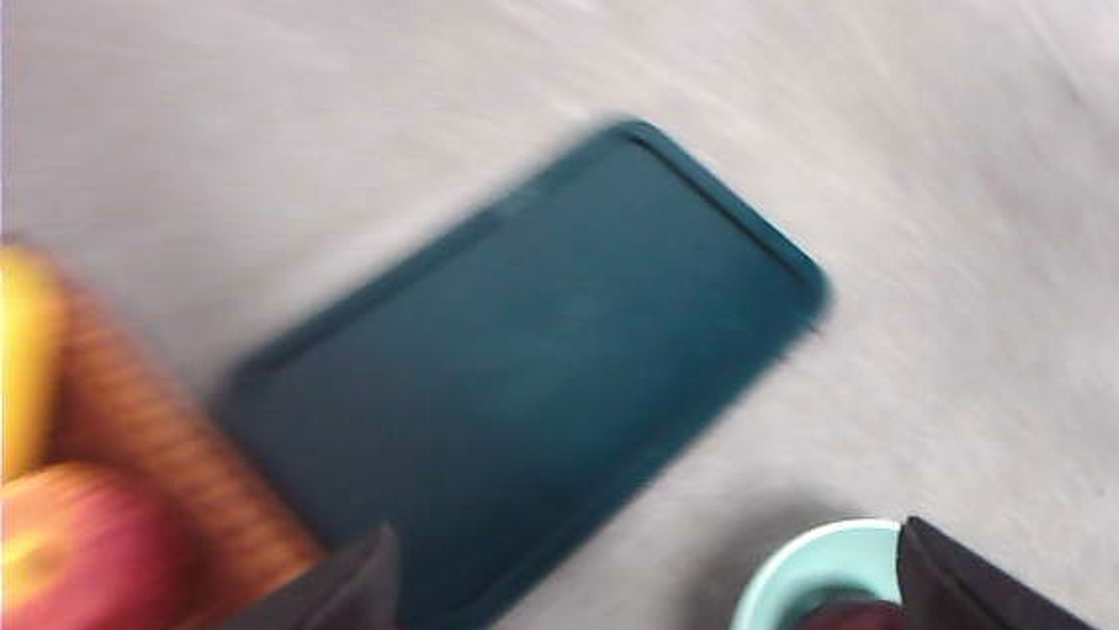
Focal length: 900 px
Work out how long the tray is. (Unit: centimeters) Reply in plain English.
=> It's about 26.7 centimetres long.
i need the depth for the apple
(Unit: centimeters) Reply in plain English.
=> Its depth is about 29.1 centimetres.
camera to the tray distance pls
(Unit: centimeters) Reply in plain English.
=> It's about 42.5 centimetres away.
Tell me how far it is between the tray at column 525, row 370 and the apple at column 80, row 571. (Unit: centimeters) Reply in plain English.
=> 19.1 centimetres or so.
